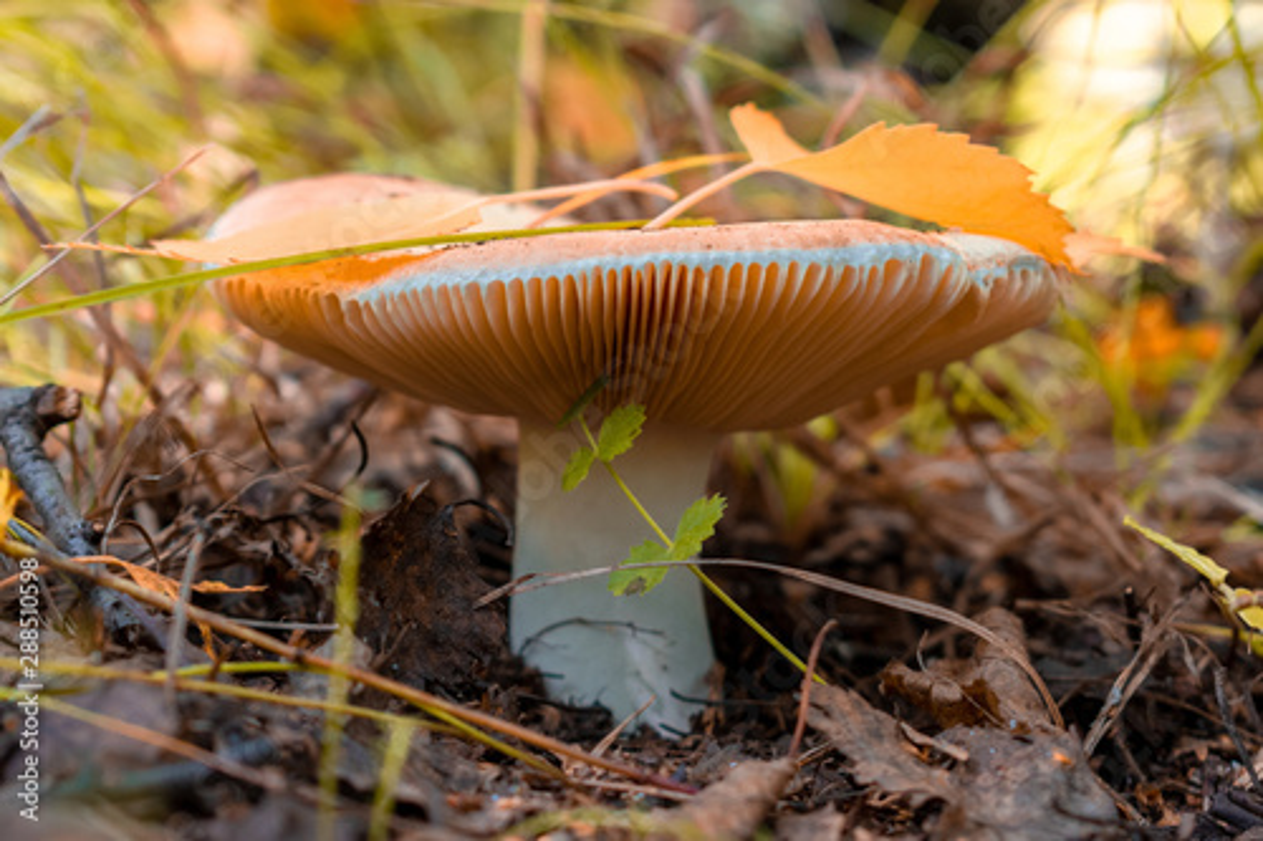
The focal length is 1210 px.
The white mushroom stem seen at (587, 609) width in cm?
About 2.4 cm, judging by the image.

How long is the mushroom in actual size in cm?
Around 9.2 cm long.

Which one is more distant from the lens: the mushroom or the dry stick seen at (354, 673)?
Farther: the mushroom

